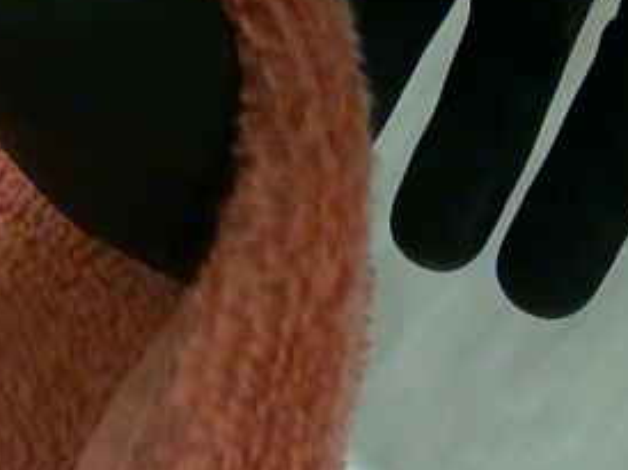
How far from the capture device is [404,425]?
592 millimetres

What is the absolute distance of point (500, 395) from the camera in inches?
22.16

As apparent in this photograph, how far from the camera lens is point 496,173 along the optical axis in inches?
5.10

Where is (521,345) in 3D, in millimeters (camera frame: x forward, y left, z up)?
(556, -131, -69)

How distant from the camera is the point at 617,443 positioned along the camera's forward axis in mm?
529

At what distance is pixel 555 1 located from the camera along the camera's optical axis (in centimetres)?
13.0

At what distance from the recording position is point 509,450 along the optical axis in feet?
1.835

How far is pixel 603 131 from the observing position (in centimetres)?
12.3

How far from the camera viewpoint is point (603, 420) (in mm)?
533

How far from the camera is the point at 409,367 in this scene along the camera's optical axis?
1.938 feet
